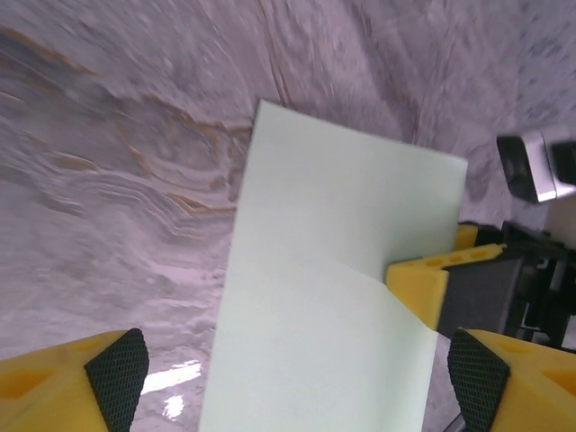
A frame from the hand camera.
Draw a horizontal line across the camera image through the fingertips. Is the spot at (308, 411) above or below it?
below
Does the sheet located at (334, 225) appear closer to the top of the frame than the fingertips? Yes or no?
yes
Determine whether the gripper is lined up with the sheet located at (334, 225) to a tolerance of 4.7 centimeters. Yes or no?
yes
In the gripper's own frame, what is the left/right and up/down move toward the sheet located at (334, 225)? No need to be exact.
right 1 inch and down 1 inch
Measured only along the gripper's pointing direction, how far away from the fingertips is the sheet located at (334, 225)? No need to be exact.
5 inches
